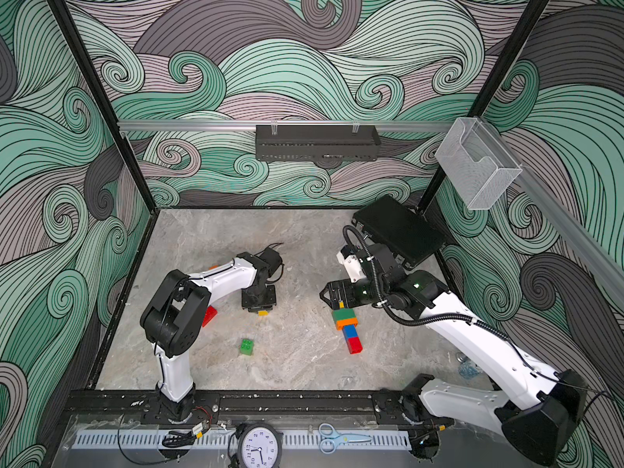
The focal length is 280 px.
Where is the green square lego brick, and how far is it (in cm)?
(247, 345), 82.4 cm
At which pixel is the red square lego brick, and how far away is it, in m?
(355, 347), 0.833 m
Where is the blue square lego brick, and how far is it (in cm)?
(349, 330), 87.3 cm
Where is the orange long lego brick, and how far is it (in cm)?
(339, 324), 88.2 cm
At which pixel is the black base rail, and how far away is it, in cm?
(335, 406), 76.1 cm
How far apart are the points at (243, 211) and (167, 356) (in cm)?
78.2
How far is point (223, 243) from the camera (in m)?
1.118
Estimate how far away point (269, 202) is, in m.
1.264
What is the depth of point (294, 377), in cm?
80.4
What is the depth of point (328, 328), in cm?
90.1
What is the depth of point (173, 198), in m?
1.249
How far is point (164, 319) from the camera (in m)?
0.501
